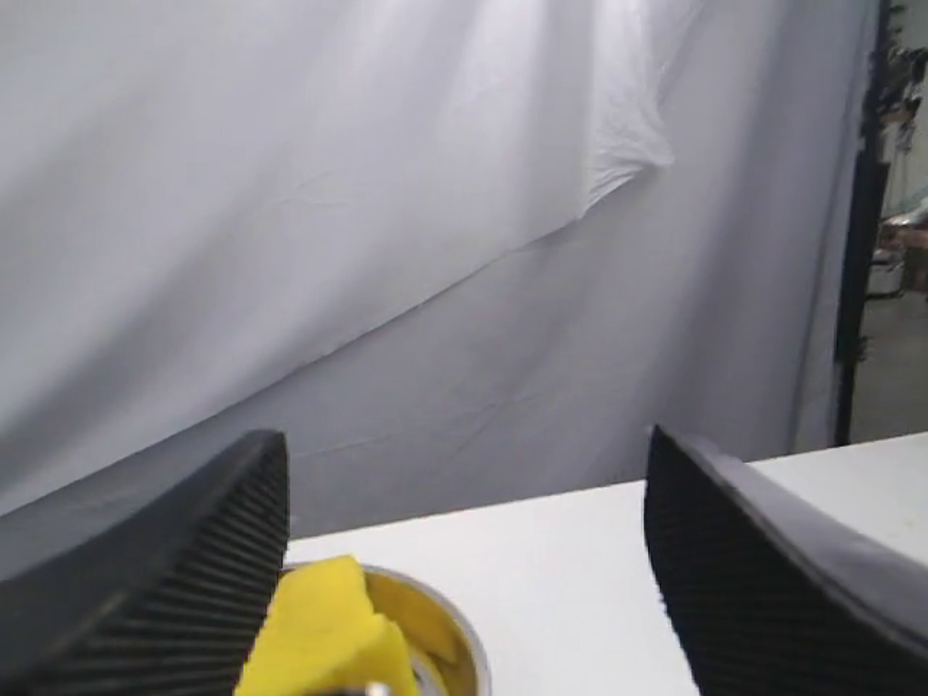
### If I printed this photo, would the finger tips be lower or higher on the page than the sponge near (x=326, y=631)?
In the photo, the finger tips appear higher than the sponge near (x=326, y=631).

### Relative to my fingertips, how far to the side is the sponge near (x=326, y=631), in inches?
3.0 in left, roughly.

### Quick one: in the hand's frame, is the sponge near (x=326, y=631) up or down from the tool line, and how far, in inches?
It's 9.0 in down.

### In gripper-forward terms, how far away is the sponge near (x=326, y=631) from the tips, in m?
That'd be 0.209 m.

